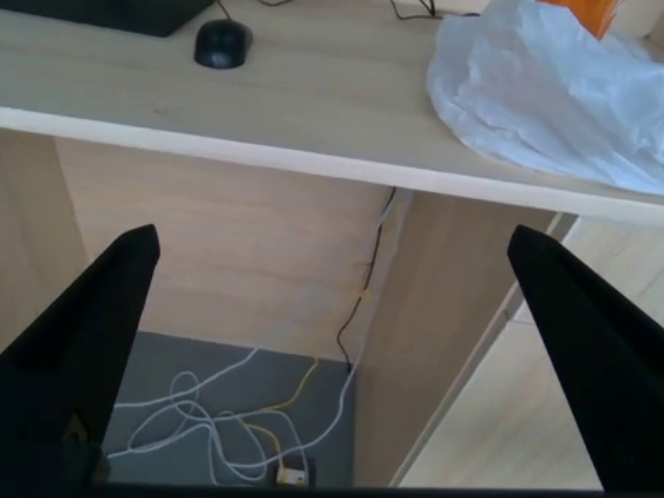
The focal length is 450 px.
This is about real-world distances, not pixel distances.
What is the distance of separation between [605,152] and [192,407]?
42.05 inches

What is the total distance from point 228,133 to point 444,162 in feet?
0.554

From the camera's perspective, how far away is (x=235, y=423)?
3.662 feet

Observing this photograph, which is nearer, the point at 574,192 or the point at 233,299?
the point at 574,192

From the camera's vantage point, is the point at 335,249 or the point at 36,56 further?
the point at 335,249

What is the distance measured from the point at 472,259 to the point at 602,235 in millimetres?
192

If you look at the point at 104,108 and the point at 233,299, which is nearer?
the point at 104,108

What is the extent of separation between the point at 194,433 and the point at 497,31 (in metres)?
1.058

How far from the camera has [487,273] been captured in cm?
52.5

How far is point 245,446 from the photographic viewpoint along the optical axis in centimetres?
108.4

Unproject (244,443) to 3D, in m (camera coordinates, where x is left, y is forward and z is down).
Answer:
(0.215, 1.088, 0.473)

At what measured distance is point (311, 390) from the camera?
1.195m

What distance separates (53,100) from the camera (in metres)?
0.352

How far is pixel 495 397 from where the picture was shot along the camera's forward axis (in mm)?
551

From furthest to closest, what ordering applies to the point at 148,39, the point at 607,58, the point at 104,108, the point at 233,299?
the point at 233,299, the point at 148,39, the point at 104,108, the point at 607,58

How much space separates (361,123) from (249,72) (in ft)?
0.441

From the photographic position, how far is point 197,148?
345mm

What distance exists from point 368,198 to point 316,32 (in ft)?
1.333

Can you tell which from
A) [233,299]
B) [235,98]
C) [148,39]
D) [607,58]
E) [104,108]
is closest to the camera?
[607,58]

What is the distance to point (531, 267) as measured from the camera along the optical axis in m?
0.124

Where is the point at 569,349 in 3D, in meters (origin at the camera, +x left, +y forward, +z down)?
(-0.053, 0.105, 0.022)

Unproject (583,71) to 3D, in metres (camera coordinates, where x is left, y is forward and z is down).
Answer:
(-0.162, 0.307, -0.115)

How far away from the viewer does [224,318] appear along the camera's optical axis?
3.913 feet
